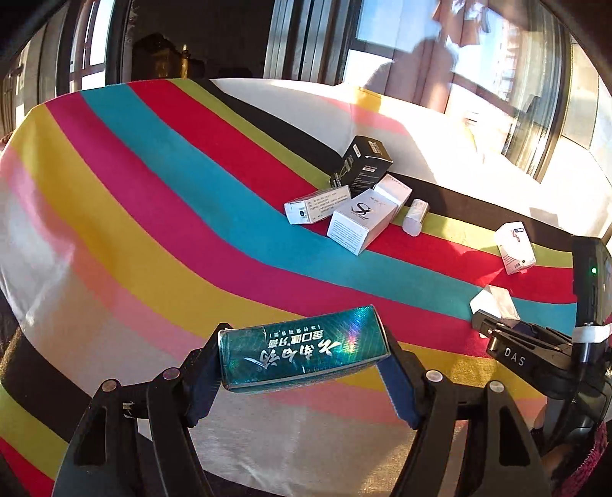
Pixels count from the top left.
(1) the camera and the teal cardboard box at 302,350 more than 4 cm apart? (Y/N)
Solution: Y
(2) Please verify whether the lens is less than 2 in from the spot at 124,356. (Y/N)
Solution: N
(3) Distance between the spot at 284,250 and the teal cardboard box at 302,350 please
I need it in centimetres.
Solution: about 14.2 cm
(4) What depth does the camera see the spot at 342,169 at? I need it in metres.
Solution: about 0.263 m
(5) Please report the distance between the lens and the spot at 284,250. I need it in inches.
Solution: about 8.7 in
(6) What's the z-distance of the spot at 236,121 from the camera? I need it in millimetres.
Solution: about 248 mm
